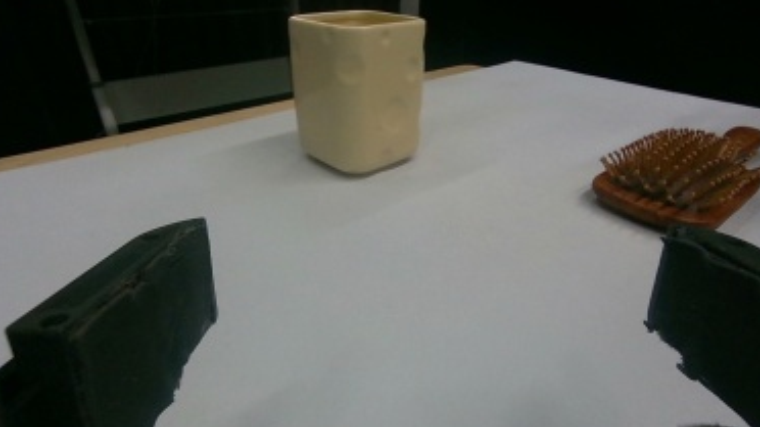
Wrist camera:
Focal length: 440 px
(1) distance from camera to the cream square cup at x=358, y=45 in mm? Format: JSON
Solution: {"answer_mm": 295}
(2) Say how far the cream square cup at x=358, y=45 is from the wooden hairbrush at x=677, y=178. (Unit: mm) Format: JSON
Solution: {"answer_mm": 231}
(3) Planning a pinch grasp on the cream square cup at x=358, y=45: how wide is it in mm? Format: JSON
Solution: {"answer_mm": 100}
